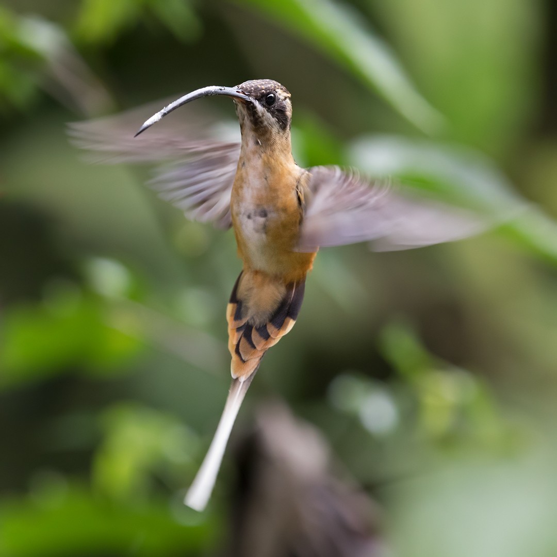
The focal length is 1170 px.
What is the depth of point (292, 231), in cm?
31.5
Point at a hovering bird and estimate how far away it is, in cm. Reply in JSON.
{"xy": [274, 226], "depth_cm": 31.2}
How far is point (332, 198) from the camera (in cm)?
30.5
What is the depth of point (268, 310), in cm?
33.4
